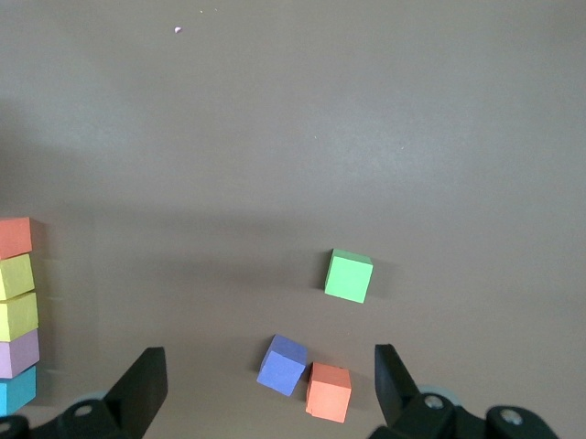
Prompt: What's the length of the vector from the point at <302, 221> to the green cube at <348, 275>?
Response: approx. 4.5 inches

Prompt: Can you tell how far the green cube at <348, 275> is from the camera?
Response: approx. 20.6 inches

Prompt: Please tell me the depth of the loose orange cube at <329, 392> as seen from the camera.
Response: approx. 21.7 inches

Prompt: I'd like to know the distance between the point at <562, 80> and the point at <217, 204>.
Response: approx. 22.1 inches

